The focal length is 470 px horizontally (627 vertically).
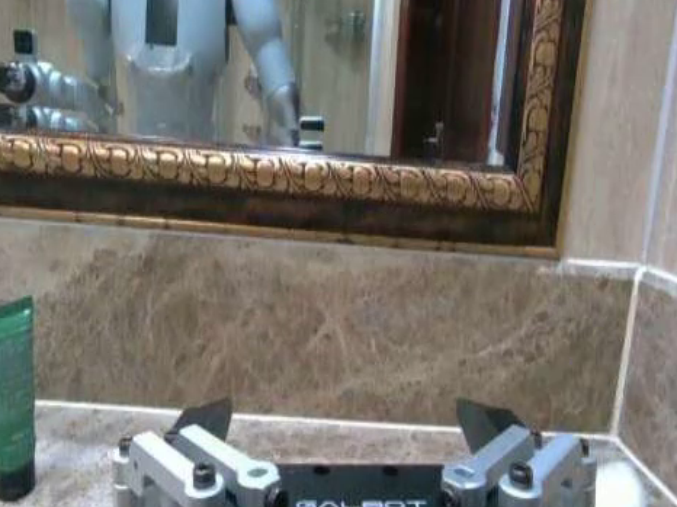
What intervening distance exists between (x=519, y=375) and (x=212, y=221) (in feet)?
0.952

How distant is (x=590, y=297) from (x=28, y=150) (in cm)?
48.3

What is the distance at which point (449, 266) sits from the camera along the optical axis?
414 millimetres

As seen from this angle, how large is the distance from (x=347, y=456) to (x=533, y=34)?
0.969ft

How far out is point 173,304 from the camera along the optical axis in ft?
1.323

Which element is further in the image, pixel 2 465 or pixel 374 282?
pixel 374 282

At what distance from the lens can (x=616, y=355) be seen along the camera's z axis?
1.425 ft

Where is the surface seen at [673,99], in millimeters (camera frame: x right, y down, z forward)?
(287, -99, 415)

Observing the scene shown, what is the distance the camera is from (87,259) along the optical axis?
1.290 feet

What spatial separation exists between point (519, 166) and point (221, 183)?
0.804 ft

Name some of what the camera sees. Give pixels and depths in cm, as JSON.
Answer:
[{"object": "green tube", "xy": [7, 397], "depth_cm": 29.5}]

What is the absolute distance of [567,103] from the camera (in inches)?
15.76

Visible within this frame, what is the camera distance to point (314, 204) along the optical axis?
0.395 m

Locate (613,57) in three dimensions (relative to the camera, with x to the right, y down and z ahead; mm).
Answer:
(236, -126, 414)

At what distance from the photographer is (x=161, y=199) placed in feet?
1.273

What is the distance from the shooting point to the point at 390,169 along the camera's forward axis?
38.8 cm

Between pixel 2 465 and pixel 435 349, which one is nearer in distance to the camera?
pixel 2 465
